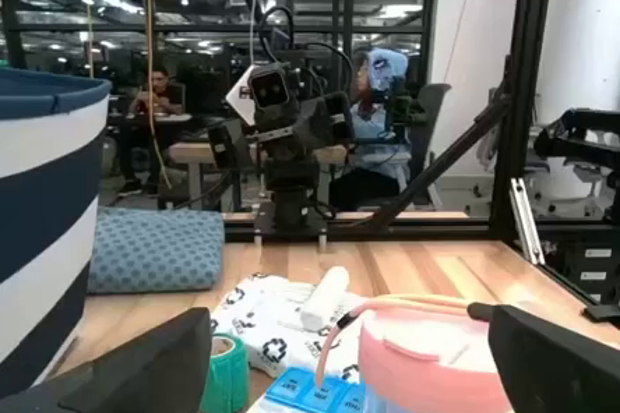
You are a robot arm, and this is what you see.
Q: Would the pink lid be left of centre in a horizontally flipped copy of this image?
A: yes
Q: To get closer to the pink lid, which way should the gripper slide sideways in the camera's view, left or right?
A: right
